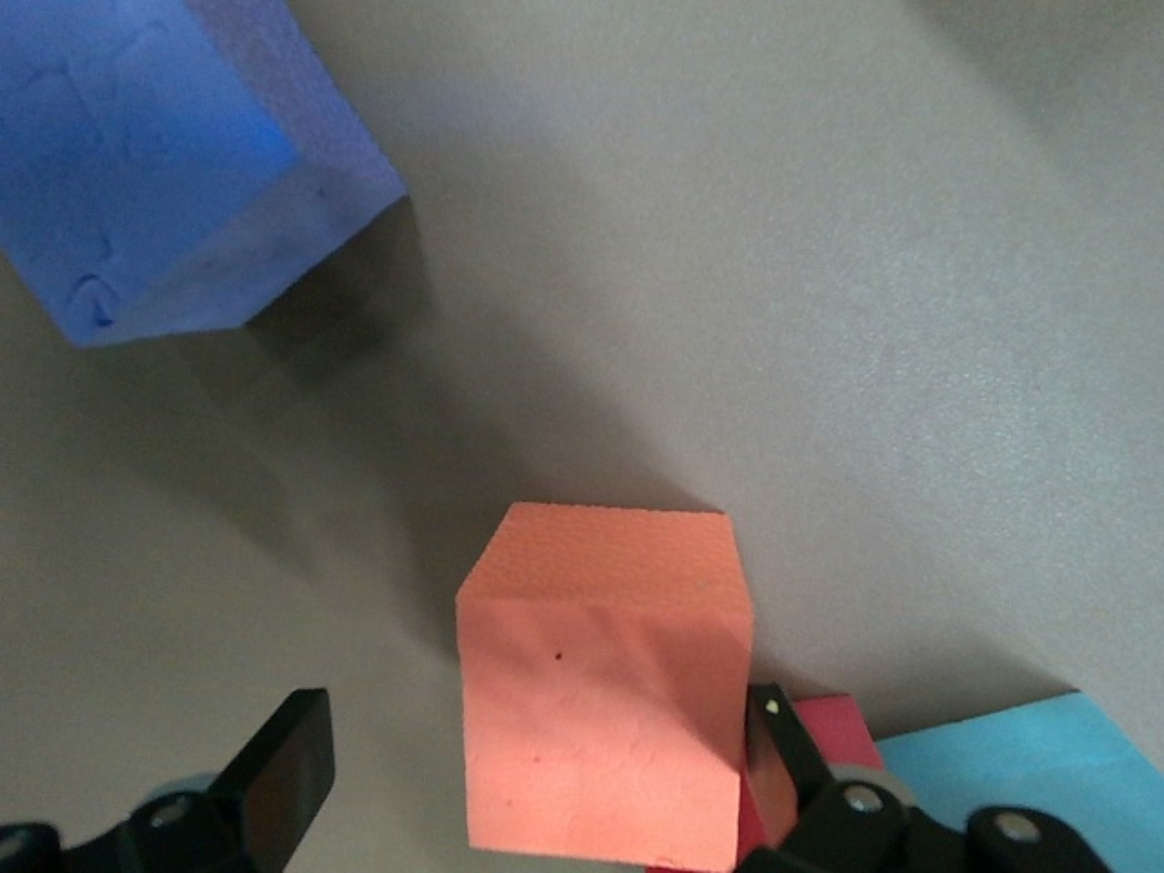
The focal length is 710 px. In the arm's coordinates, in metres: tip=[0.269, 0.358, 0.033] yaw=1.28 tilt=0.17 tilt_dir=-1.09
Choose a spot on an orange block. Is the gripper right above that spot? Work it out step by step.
Orange block: pixel (604, 619)
Where the gripper would land: (539, 695)
Offset right in the picture ≈ 0.017 m
Offset up in the picture ≈ 0.030 m
Picture right, in the arm's axes = (cos(yaw), sin(yaw)) = (cos(1.28), sin(1.28)) = (0.287, 0.958)
Picture up, in the arm's axes = (-sin(yaw), cos(yaw)) = (-0.958, 0.287)
Move = offset right × picture right + offset up × picture up = 0.017 × (0.287, 0.958) + 0.030 × (-0.958, 0.287) = (-0.024, 0.025) m
Goal = tip + move = (0.269, 0.358) + (-0.024, 0.025) = (0.245, 0.383) m
Length of the move = √((-0.024)² + 0.025²) = 0.035 m
Lined up (within 0.02 m)? 0.035 ≥ 0.02, so no
